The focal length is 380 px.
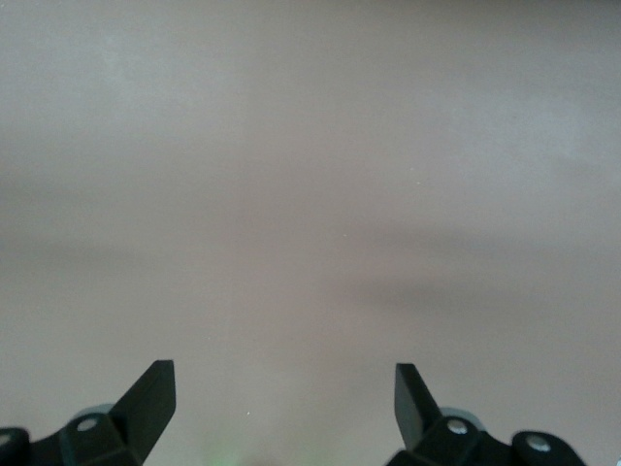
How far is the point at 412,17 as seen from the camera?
495 mm

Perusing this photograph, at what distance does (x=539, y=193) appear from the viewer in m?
0.56

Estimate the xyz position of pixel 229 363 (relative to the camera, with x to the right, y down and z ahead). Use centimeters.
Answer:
(-13.8, 21.3, 61.9)

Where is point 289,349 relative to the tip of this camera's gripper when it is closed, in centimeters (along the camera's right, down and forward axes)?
(-2.7, 12.8, 45.1)

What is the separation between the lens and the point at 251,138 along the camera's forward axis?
52.9 cm

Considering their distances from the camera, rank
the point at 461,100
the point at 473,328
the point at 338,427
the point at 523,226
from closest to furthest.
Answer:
the point at 461,100, the point at 523,226, the point at 473,328, the point at 338,427

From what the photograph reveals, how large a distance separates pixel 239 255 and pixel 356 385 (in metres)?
0.30

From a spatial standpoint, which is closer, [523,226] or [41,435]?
[523,226]

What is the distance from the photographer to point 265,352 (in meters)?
0.62

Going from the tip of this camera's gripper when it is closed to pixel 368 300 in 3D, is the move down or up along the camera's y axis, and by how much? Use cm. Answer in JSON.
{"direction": "down", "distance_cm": 4.5}

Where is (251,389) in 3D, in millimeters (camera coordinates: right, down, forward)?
(-104, 263, 633)

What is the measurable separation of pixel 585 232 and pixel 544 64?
26.1 cm

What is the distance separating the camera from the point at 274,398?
0.64 meters

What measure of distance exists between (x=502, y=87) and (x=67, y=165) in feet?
2.05

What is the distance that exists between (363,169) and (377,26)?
0.19 m

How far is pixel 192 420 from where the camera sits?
647 mm

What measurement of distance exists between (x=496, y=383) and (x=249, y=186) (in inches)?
20.87

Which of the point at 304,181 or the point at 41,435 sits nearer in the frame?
the point at 304,181

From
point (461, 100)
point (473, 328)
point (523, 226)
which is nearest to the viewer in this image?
point (461, 100)

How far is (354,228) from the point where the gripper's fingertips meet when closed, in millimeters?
415

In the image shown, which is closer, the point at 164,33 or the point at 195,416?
the point at 164,33

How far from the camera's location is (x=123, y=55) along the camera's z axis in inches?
19.57

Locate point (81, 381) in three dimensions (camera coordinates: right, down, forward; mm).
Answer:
(-387, 245, 621)

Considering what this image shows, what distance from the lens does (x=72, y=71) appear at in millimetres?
500

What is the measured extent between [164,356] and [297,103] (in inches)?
17.80

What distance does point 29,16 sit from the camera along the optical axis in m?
0.48

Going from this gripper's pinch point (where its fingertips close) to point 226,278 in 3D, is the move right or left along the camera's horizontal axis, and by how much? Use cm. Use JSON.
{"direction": "left", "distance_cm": 12.3}
